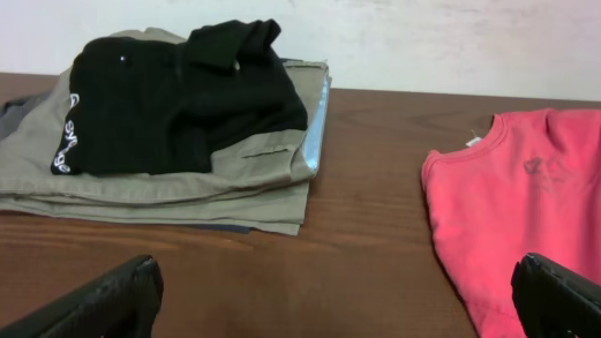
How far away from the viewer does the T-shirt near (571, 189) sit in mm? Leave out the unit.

410

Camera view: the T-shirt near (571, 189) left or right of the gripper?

right

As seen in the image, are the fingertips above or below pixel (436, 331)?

above

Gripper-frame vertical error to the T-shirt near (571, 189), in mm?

down 155

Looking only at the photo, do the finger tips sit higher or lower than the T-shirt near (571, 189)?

lower

